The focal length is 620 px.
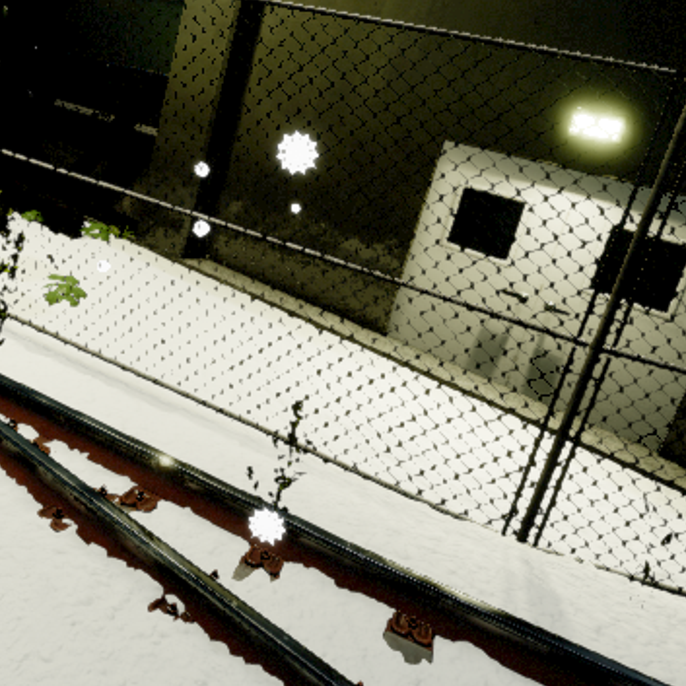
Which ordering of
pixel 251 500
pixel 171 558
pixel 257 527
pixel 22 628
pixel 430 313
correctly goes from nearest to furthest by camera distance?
pixel 22 628 → pixel 171 558 → pixel 257 527 → pixel 251 500 → pixel 430 313

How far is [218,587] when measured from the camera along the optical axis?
2840mm

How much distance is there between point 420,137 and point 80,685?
646 cm

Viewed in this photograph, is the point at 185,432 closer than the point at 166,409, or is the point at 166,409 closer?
the point at 185,432

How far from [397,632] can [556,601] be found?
3.65 ft

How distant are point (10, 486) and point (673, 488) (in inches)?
226

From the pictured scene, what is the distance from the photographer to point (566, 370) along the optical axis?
4094 millimetres

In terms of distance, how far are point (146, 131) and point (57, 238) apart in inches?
110

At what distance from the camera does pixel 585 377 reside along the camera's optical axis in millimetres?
4098

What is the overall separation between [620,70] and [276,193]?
4173 millimetres

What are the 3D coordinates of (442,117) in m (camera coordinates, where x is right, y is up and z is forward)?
(1.12, 2.63, 7.19)

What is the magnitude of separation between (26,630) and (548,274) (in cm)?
608

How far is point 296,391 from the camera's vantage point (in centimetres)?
585

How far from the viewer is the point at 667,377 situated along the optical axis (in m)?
6.86

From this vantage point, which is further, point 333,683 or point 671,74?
point 671,74

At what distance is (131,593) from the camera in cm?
284

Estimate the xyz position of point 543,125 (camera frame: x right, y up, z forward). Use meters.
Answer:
(2.08, 2.33, 6.76)

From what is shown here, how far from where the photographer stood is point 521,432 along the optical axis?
6638 mm

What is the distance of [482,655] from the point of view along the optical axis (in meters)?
3.23

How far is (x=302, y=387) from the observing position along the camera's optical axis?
597 centimetres

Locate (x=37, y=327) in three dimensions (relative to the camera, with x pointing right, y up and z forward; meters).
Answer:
(-2.64, 0.12, 5.08)

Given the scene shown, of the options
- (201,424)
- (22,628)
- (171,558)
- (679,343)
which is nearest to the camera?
(22,628)

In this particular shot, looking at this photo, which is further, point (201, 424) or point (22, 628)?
point (201, 424)
